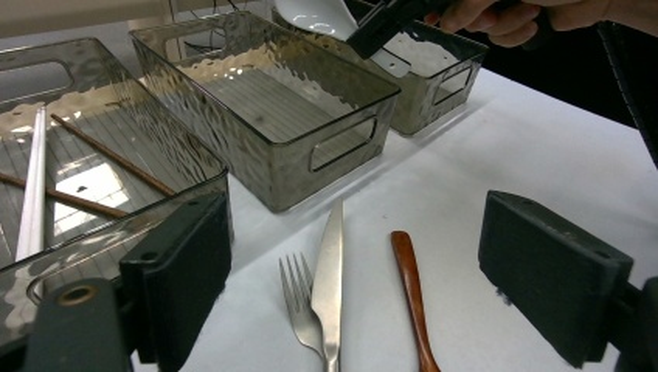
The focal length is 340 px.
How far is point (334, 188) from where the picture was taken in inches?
12.75

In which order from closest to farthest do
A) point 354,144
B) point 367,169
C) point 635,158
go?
point 367,169 < point 354,144 < point 635,158

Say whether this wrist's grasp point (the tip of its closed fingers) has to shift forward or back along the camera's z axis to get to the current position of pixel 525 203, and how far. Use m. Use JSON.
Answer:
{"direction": "back", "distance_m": 0.030}

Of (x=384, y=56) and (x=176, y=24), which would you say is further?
(x=176, y=24)

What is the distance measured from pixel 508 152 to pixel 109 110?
460 millimetres

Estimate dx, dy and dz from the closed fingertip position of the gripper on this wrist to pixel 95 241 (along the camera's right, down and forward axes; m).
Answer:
(-0.133, 0.021, 0.063)

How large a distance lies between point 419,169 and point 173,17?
5.139ft

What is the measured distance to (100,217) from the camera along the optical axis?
0.884ft

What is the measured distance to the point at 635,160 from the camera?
1.355 ft

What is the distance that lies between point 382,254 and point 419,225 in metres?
0.050

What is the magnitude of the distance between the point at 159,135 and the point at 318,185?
0.509 feet

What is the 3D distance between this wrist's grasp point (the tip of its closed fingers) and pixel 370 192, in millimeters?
214

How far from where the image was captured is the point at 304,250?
27.1cm

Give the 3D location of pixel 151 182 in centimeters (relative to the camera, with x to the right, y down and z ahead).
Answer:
(-15.6, -0.4, 29.6)

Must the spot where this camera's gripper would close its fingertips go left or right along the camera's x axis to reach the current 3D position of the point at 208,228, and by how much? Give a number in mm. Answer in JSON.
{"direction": "left", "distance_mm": 39}

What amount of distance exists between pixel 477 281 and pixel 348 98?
227 millimetres

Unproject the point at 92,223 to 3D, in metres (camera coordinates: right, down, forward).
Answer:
(-0.187, 0.030, 0.265)

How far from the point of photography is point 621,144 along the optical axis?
43.5 centimetres

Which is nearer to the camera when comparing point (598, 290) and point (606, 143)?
point (598, 290)

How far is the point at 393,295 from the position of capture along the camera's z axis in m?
0.249

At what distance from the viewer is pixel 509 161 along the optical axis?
383mm

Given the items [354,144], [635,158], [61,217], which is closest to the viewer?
[61,217]

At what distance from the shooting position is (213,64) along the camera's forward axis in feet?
1.463

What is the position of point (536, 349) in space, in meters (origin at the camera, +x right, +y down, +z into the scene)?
(0.143, 0.113, 0.231)

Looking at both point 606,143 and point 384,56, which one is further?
point 606,143

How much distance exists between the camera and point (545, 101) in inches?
19.77

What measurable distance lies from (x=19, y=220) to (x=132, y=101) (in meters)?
0.141
